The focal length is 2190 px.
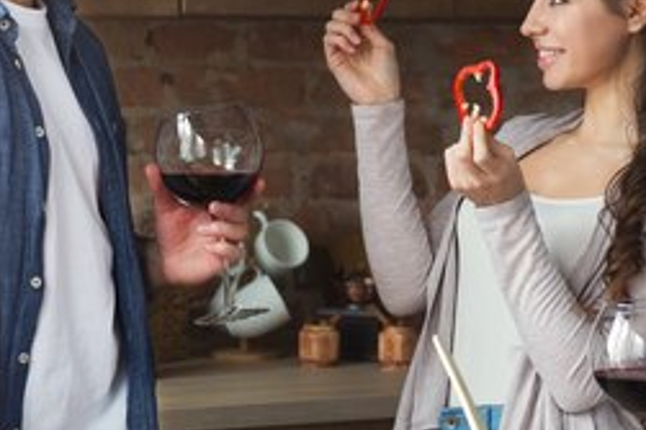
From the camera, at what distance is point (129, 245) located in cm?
295

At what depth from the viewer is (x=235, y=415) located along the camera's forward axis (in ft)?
12.3

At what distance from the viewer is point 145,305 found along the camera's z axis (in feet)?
9.82

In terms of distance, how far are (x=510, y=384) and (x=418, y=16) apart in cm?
128

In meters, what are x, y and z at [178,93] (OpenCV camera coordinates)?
(-0.30, -0.25, 4.53)

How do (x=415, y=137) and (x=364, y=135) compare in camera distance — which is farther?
(x=415, y=137)

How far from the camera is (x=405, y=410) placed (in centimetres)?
338

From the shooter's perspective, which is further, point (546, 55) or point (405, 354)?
point (405, 354)

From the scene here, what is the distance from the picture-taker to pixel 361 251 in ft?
14.9

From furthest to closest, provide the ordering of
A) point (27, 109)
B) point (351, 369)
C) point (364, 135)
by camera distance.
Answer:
1. point (351, 369)
2. point (364, 135)
3. point (27, 109)

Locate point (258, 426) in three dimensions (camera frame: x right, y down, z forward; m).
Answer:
(-0.11, 0.36, 3.79)

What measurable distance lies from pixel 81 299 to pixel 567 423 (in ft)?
2.41

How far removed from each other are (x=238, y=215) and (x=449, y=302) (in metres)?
0.59

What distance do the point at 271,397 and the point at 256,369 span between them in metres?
0.35

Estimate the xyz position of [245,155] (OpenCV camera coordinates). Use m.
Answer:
(-0.10, -0.08, 2.85)

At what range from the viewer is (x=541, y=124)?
356 cm

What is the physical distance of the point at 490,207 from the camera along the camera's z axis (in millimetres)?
2994

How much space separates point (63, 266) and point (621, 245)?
0.83 m

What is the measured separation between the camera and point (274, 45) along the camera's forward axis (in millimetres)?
4613

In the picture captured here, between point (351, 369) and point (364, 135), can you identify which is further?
point (351, 369)

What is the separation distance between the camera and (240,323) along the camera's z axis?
13.9ft

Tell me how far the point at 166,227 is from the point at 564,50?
739mm

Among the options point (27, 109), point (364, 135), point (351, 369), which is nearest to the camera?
point (27, 109)
